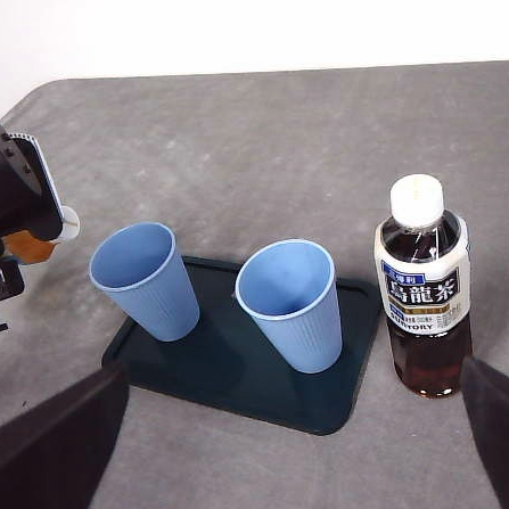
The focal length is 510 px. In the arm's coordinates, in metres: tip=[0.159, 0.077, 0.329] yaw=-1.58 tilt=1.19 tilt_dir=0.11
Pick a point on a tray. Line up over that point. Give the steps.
Tray: at (253, 380)
Spot straight below the gripper: below the picture
Offset right in the picture ≈ -0.124 m
Offset up in the picture ≈ 0.195 m
Picture right, in the arm's axes = (cos(yaw), sin(yaw)) = (cos(-1.58), sin(-1.58)) = (-0.009, -1.000)
Picture up, in the arm's axes = (-sin(yaw), cos(yaw)) = (1.000, -0.009)
Move = offset right * picture right + offset up * picture up = -0.124 * (-0.009, -1.000) + 0.195 * (1.000, -0.009) = (0.196, 0.122) m
New position = tip + move = (0.159, 0.077) + (0.196, 0.122) = (0.355, 0.199) m
Length of the move = sqrt(0.196^2 + 0.122^2) = 0.231 m
Already lined up (within 0.02 m)? 0.231 >= 0.02, so no
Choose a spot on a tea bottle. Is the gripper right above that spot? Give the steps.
Tea bottle: at (424, 294)
Spot straight below the gripper: below the picture
Offset right in the picture ≈ 0.040 m
Offset up in the picture ≈ 0.152 m
Picture right, in the arm's axes = (cos(yaw), sin(yaw)) = (cos(-1.58), sin(-1.58)) = (-0.009, -1.000)
Picture up, in the arm's axes = (-sin(yaw), cos(yaw)) = (1.000, -0.009)
Move = offset right * picture right + offset up * picture up = 0.040 * (-0.009, -1.000) + 0.152 * (1.000, -0.009) = (0.152, -0.041) m
New position = tip + move = (0.159, 0.077) + (0.152, -0.041) = (0.311, 0.036) m
Length of the move = sqrt(0.152^2 + (-0.041)^2) = 0.157 m
Lined up (within 0.02 m)? 0.157 >= 0.02, so no
